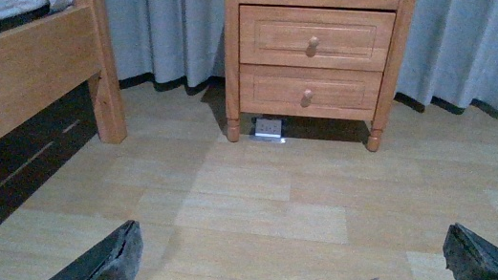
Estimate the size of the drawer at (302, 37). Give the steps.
Actual size ≈ 35.5 cm
Edges: (240, 34), (389, 42)
Apparent size = sqrt((389 - 240)^2 + (42 - 34)^2) = 149 px
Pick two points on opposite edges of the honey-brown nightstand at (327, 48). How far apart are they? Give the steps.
Actual size ≈ 42.7 cm
Edges: (225, 42), (403, 54)
Apparent size = sqrt((403 - 225)^2 + (54 - 42)^2) = 178 px
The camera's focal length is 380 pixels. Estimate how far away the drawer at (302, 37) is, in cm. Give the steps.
Depth = focal length * actual size / apparent size = 380 * 35.5 / 149 = 90.5 cm
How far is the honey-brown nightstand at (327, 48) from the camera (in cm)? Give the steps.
Depth = focal length * actual size / apparent size = 380 * 42.7 / 178 = 91.2 cm
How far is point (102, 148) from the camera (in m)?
1.112
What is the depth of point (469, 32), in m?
1.144
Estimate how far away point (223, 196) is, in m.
0.931
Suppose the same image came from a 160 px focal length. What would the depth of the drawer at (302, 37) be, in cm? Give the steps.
Depth = focal length * actual size / apparent size = 160 * 35.5 / 149 = 38.1 cm
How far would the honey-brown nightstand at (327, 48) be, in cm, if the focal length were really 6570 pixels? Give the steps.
Depth = focal length * actual size / apparent size = 6570 * 42.7 / 178 = 1576.1 cm
